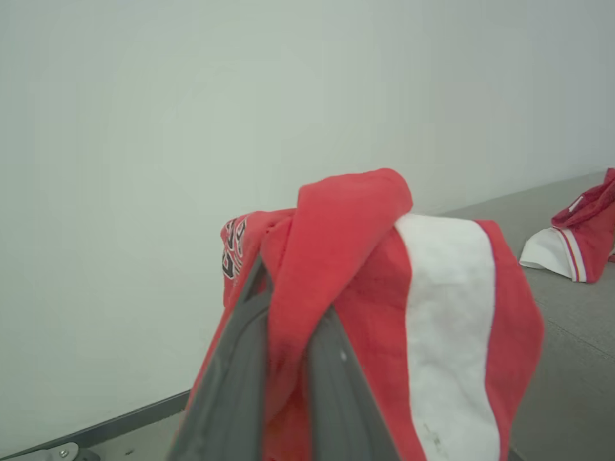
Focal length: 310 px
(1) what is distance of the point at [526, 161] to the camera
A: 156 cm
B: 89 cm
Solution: B
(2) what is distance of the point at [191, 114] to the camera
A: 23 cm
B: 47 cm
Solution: B
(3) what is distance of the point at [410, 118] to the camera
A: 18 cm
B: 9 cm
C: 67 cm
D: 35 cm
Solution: C
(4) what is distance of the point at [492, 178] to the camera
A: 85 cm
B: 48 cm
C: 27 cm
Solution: A
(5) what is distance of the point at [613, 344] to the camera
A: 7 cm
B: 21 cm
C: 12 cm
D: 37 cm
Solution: D
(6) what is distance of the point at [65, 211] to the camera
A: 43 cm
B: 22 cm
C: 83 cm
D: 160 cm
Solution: A
